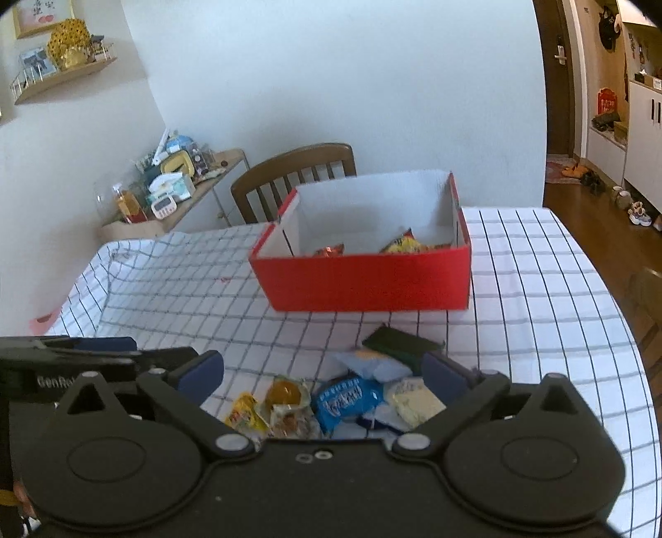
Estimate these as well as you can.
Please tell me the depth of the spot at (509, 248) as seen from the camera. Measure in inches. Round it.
Looks like 17 inches.
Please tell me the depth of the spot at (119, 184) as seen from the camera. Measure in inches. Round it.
Looks like 31 inches.
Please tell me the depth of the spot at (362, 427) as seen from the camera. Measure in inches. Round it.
Looks like 12 inches.
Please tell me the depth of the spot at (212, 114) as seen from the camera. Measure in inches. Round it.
Looks like 45 inches.
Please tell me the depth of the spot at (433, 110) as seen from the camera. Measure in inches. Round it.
Looks like 38 inches.
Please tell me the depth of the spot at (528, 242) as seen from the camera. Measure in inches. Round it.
Looks like 17 inches.
